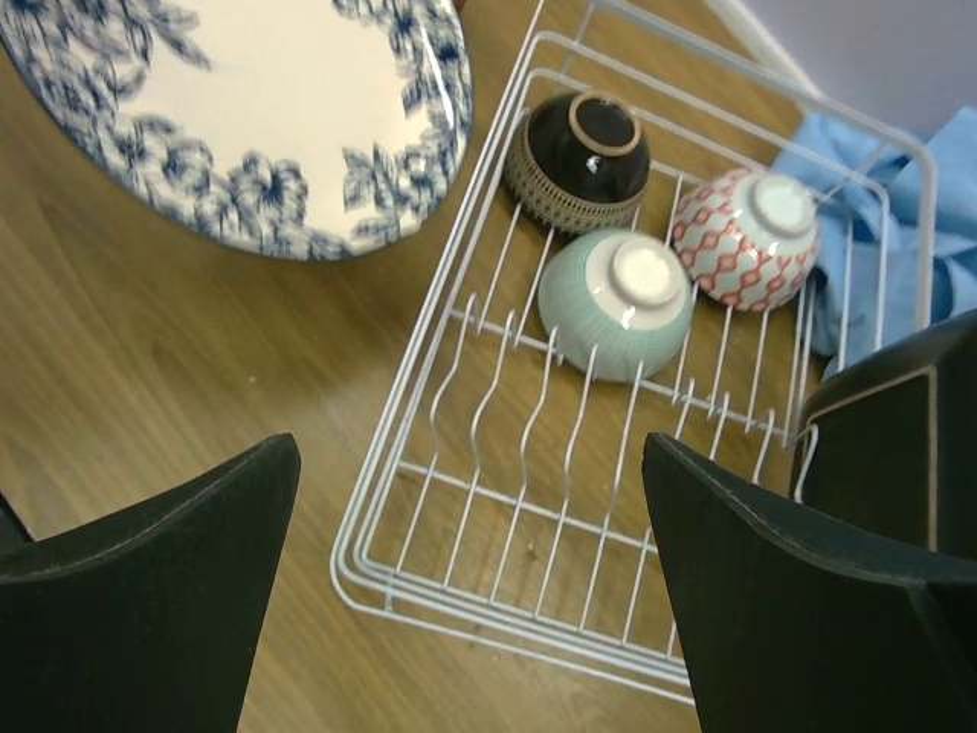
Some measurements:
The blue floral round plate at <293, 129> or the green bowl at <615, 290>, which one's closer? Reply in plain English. Depth-wise, of the green bowl at <615, 290> and the blue floral round plate at <293, 129>, the nearer is the blue floral round plate.
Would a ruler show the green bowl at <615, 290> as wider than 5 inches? no
